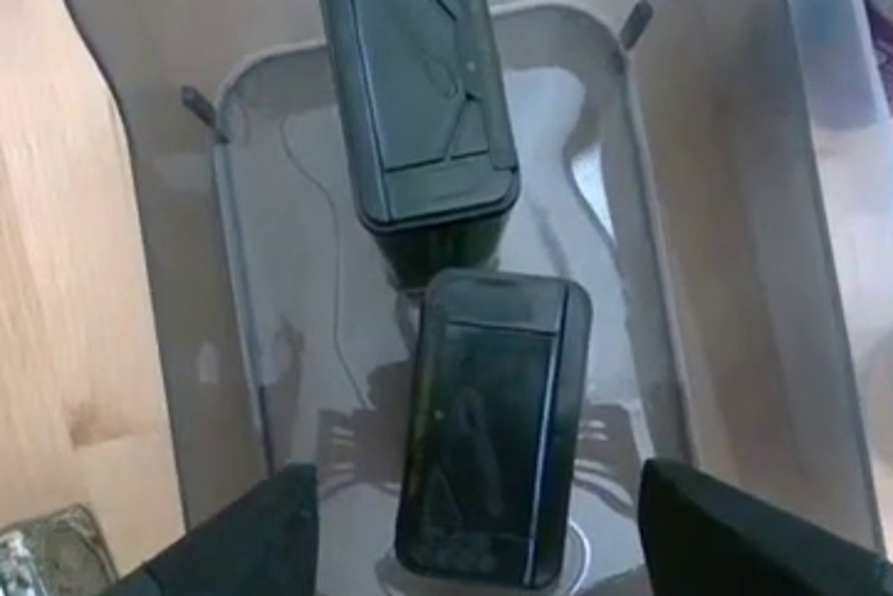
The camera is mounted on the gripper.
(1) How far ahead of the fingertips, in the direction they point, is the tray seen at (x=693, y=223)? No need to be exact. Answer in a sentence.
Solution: The forward offset of the tray seen at (x=693, y=223) from the gripper's fingertips along the gripper's pointing direction is 13 cm.
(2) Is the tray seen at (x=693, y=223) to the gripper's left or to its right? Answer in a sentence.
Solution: In this image, the tray seen at (x=693, y=223) sits on the gripper's right.
